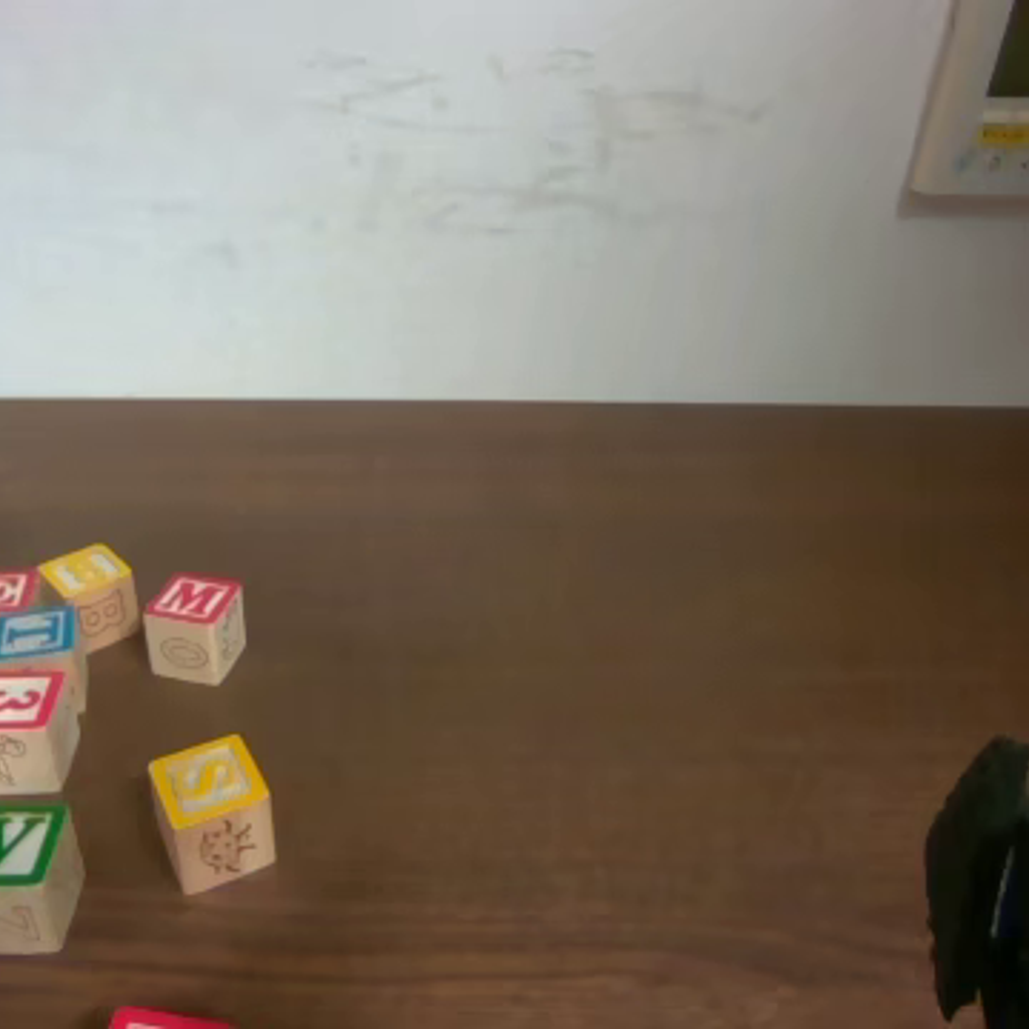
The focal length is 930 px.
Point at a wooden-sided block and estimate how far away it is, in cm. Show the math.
Pixel: (32, 873)
Endpoints: (23, 803), (30, 951)
Size in pixels = √((30 - 23)² + (951 - 803)²) = 148 px
Physical size ≈ 4.2 cm
Depth = focal length · physical size / size in pixels = 930 · 4.2 / 148 = 26.4 cm
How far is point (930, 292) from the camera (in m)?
0.600
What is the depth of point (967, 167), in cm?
55.1
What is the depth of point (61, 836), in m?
0.272
